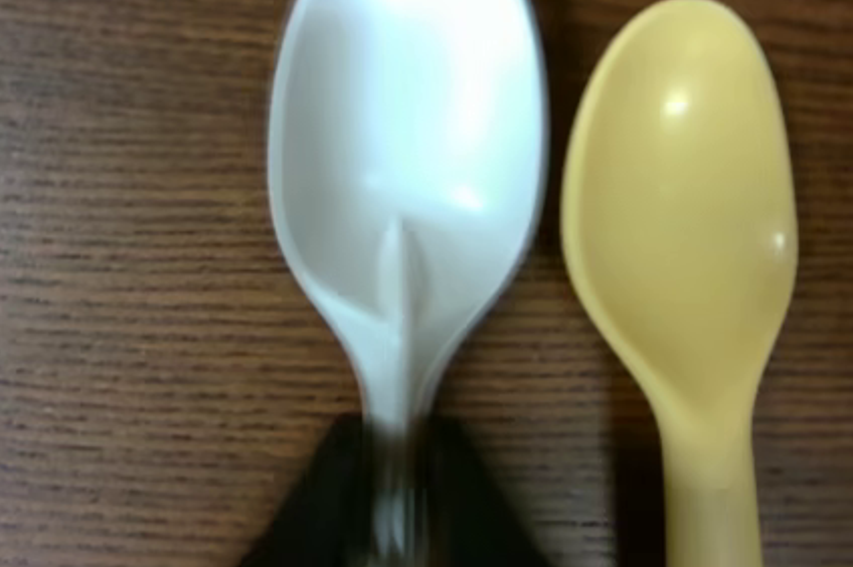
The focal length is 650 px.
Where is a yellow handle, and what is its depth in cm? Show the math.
Position in the image: (713, 515)
Opposite edges: (666, 507), (754, 500)
Span in the image = √((754 - 666)² + (507 - 500)²) = 88 px
Physical span ≈ 1.2 cm
Distance from the camera = focal length · physical span / span in the image = 650 · 1.2 / 88 = 8.9 cm
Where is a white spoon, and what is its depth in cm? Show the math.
Position in the image: (409, 79)
Opposite edges: (274, 217), (538, 217)
Span in the image = 538 - 274 = 264 px
Physical span ≈ 3.6 cm
Distance from the camera = focal length · physical span / span in the image = 650 · 3.6 / 264 = 8.9 cm
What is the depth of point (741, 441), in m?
0.088
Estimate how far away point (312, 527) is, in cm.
6.2
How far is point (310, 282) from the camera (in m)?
0.088
